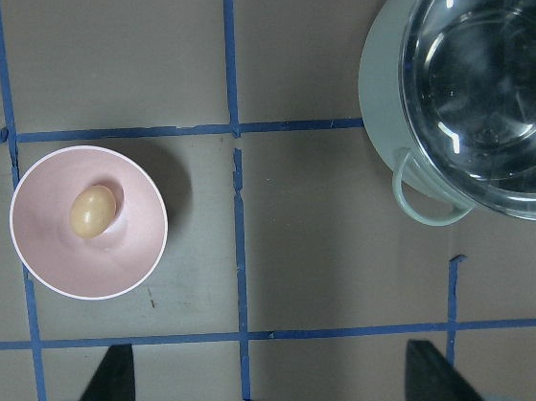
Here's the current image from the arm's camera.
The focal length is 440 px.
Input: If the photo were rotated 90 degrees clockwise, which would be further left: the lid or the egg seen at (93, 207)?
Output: The egg
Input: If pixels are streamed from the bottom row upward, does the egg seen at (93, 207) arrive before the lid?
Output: Yes
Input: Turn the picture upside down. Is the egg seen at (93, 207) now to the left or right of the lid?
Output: Right
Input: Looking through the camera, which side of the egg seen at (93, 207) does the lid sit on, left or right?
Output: Right
